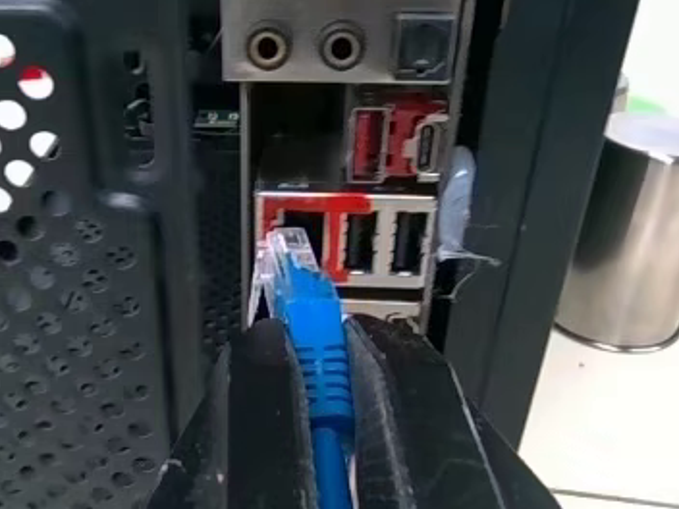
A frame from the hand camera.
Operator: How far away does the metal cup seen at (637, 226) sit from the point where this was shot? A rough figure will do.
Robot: The metal cup seen at (637, 226) sits about 30 cm away.
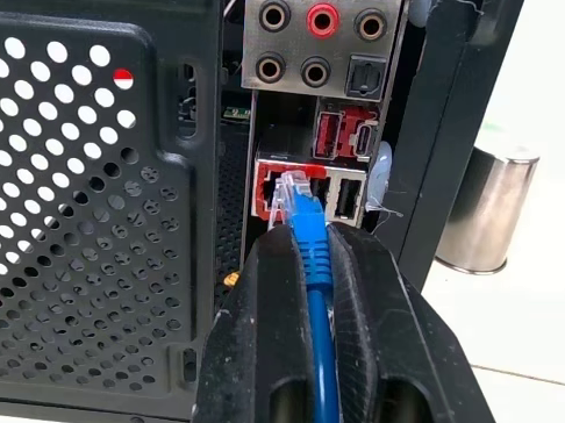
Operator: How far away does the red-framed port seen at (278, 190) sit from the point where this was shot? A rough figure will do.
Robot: The red-framed port seen at (278, 190) sits about 13 cm away.
